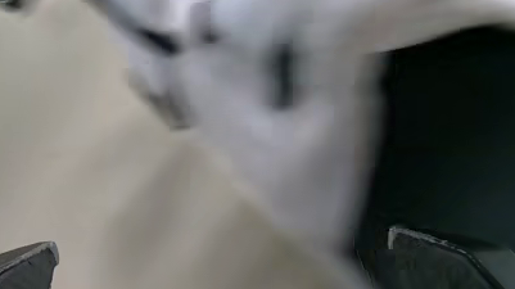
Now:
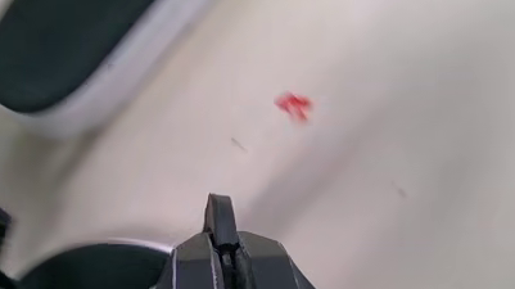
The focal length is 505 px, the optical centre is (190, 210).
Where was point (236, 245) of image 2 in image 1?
on the gripper
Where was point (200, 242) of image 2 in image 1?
on the gripper
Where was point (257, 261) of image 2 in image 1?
on the gripper
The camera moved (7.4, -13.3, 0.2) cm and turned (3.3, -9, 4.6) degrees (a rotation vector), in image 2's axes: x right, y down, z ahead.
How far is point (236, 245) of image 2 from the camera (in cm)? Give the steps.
Same point in image 1: it moves with the camera, so can't triangulate
Depth by eye ≈ 9.0 cm
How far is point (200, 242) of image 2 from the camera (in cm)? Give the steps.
Same point in image 1: it moves with the camera, so can't triangulate
Depth by eye ≈ 9.3 cm
